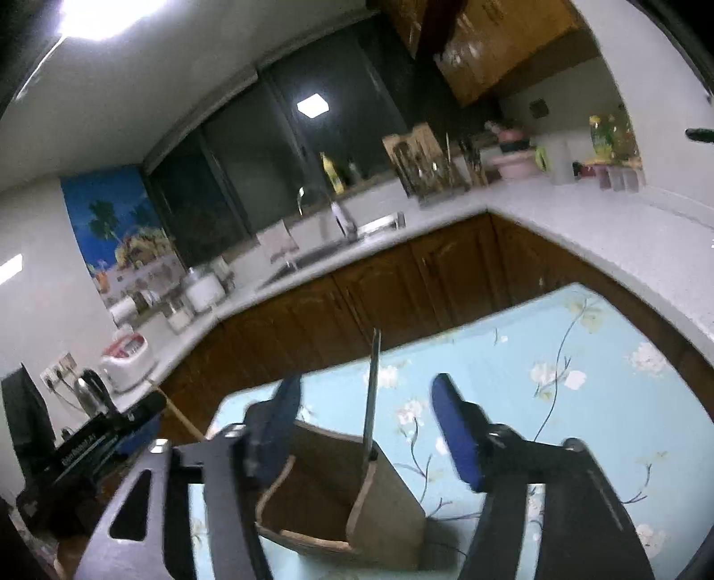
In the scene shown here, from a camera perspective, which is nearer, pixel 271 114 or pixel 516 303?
pixel 516 303

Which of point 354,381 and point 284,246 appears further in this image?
point 284,246

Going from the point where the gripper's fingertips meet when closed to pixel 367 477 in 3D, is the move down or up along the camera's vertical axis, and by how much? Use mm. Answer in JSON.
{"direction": "down", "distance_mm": 65}

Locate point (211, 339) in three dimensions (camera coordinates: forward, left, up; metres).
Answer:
(1.286, 0.795, -0.175)

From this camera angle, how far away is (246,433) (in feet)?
0.245

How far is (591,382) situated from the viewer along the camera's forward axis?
0.751ft

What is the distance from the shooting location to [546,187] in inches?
31.82

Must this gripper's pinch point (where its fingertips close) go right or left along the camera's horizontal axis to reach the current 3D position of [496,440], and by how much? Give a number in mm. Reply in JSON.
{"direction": "right", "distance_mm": 41}

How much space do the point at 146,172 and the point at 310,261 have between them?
1933 mm

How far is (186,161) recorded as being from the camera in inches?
65.76

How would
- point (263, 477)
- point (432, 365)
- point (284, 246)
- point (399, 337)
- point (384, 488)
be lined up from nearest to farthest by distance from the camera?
point (263, 477)
point (384, 488)
point (432, 365)
point (399, 337)
point (284, 246)

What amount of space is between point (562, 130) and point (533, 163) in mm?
250

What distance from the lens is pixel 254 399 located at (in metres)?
0.525

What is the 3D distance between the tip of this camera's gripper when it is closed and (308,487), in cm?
11.8

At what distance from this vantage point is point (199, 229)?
190.7 cm

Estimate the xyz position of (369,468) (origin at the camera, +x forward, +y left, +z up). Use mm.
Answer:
(147, -4, -99)

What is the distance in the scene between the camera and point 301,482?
171 millimetres

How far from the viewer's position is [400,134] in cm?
144.7

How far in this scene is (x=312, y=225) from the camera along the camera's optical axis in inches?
64.95

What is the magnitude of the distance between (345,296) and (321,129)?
1162 millimetres

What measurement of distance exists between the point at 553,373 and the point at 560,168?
88.8 cm

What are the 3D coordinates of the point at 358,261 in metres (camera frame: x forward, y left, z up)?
(1.142, 0.019, 0.188)

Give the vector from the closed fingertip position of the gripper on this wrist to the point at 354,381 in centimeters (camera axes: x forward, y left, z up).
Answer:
(32.6, 1.5, -9.1)

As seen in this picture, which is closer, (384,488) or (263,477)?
(263,477)

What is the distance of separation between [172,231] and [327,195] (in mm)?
1487

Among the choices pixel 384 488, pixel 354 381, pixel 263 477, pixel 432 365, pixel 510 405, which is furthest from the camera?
pixel 354 381

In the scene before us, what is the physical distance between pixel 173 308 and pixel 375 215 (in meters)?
1.416
